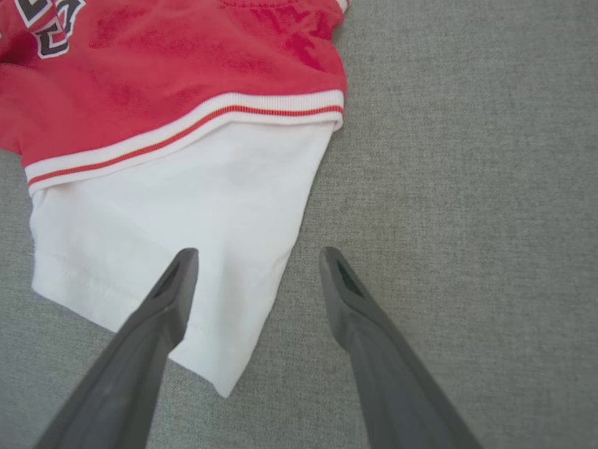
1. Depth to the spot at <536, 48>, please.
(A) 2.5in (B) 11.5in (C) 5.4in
C
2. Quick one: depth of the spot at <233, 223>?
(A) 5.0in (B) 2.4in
A
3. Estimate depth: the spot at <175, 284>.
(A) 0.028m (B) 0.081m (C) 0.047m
B
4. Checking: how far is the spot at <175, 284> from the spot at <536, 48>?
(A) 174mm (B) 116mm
A
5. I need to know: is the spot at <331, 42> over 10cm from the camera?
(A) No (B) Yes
B
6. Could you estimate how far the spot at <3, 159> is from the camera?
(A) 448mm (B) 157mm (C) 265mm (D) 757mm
B
